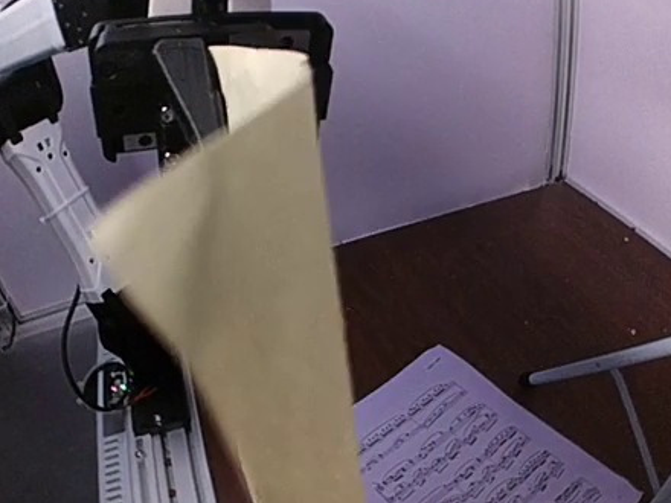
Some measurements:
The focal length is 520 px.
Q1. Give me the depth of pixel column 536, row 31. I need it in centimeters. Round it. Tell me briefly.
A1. Around 78 centimeters.

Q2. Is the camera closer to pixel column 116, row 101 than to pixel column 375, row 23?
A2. yep

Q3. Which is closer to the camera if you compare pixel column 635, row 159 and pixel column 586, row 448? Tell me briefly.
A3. Pixel column 586, row 448 is closer to the camera.

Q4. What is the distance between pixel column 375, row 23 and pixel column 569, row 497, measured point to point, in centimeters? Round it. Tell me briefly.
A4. About 65 centimeters.

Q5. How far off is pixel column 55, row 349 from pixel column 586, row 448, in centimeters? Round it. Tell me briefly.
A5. It's about 70 centimeters.

